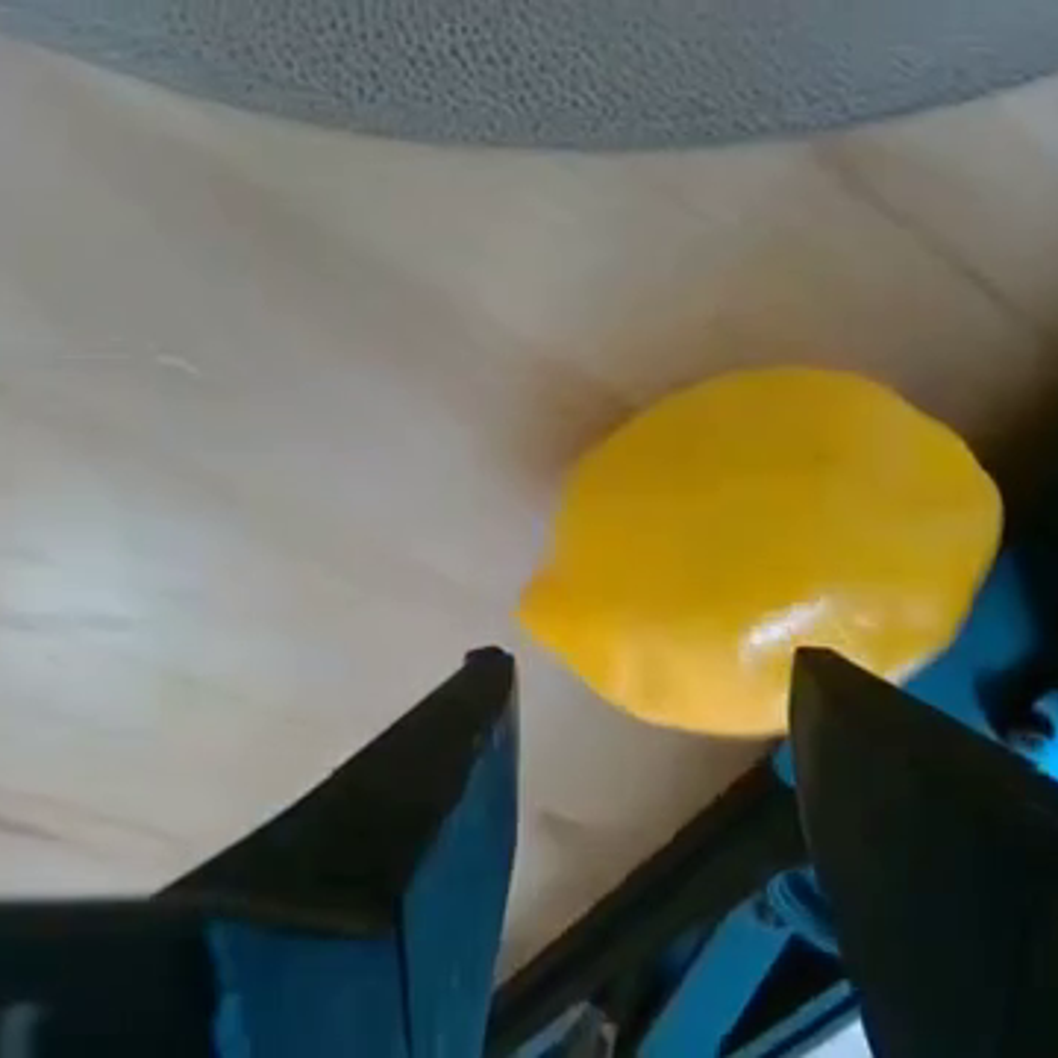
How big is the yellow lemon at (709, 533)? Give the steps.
Actual size ≈ 6.1 cm
Edges: (566, 482), (958, 623)
Size in pixels = √((958 − 566)² + (623 − 482)²) = 417 px
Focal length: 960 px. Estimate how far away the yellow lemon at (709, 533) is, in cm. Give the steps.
Distance from the camera = focal length × actual size / size in pixels = 960 × 6.1 / 417 = 14.0 cm
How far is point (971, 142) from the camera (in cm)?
13.0
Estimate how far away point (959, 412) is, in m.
0.158
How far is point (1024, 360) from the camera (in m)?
0.152
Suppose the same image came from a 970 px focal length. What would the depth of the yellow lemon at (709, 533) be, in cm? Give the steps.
Distance from the camera = focal length × actual size / size in pixels = 970 × 6.1 / 417 = 14.2 cm
